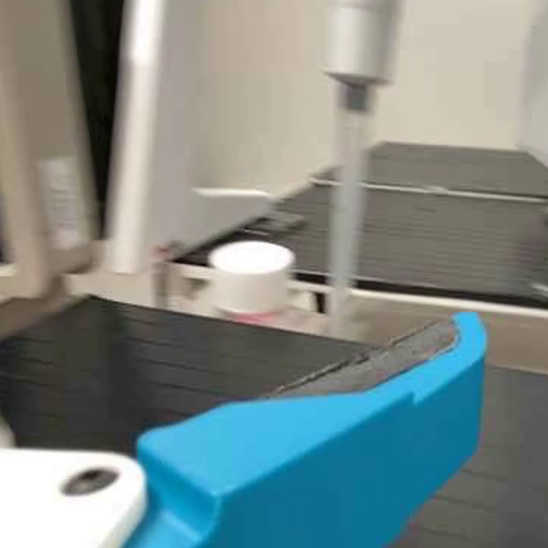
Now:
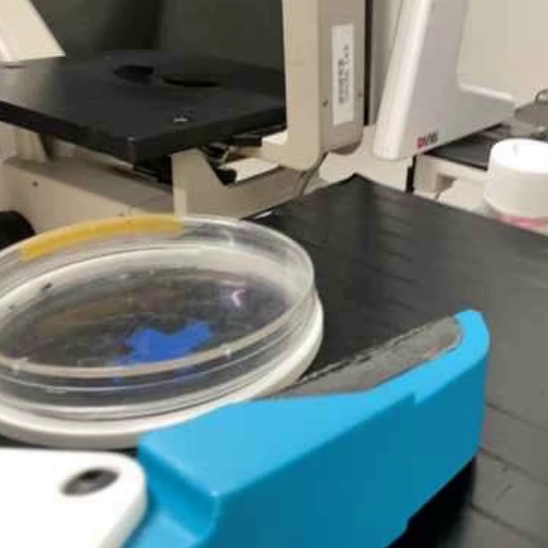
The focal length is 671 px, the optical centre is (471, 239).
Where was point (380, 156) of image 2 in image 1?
[116, 271]
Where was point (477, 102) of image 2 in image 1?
[222, 203]
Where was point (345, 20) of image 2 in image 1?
[58, 151]
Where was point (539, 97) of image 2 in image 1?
[312, 180]
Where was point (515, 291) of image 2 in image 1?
[226, 391]
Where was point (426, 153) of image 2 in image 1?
[173, 260]
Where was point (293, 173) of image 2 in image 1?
[25, 303]
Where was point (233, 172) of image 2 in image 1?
out of view
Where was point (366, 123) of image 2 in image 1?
[102, 241]
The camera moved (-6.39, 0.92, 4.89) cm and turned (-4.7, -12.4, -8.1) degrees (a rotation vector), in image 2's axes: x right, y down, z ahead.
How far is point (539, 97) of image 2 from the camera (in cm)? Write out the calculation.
In image 1: (312, 180)
Lens distortion: small
With the camera's turn undone = (312, 180) rotated by (4.7, 12.4, 8.1) degrees = (472, 115)
Parallax in x = 472 − 539 = -67 px
Pixels from centre = 472 − 471 = 1 px
Depth = (focal length × move right − pixels from centre × move ahead) ÷ parallax = (671 × (-6.39) − 1 × 4.89) ÷ (-67) = (-4287.69 − 4.89) ÷ (-67) = -4292.58 ÷ (-67) = 64.1 cm
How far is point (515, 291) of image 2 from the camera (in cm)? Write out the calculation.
In image 1: (226, 391)
Lens distortion: small
With the camera's turn undone = (226, 391) rotated by (4.7, 12.4, 8.1) degrees = (369, 304)
Parallax in x = 369 − 515 = -146 px
Pixels from centre = 369 − 471 = -102 px
Depth = (focal length × move right − pixels from centre × move ahead) ÷ parallax = (671 × (-6.39) − (-102) × 4.89) ÷ (-146) = (-4287.69 − (-498.78)) ÷ (-146) = -3788.91 ÷ (-146) = 26.0 cm
